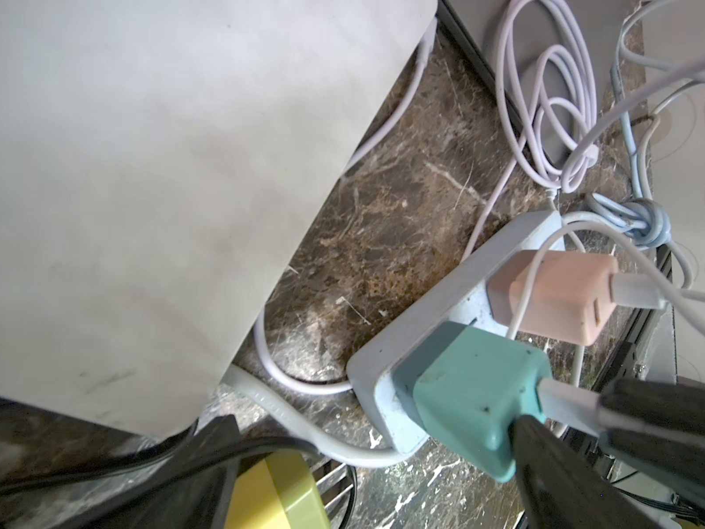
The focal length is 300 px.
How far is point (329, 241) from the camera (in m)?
0.138
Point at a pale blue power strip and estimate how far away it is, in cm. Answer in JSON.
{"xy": [410, 338], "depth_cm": 13.5}
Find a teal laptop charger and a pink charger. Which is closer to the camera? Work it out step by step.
Teal laptop charger: pixel (474, 398), depth ≈ 9.8 cm
Pink charger: pixel (552, 298), depth ≈ 13.5 cm
Comparison: 9.8 < 13.5
Closer: teal laptop charger
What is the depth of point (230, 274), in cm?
10.0
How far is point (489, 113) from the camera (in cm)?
19.9
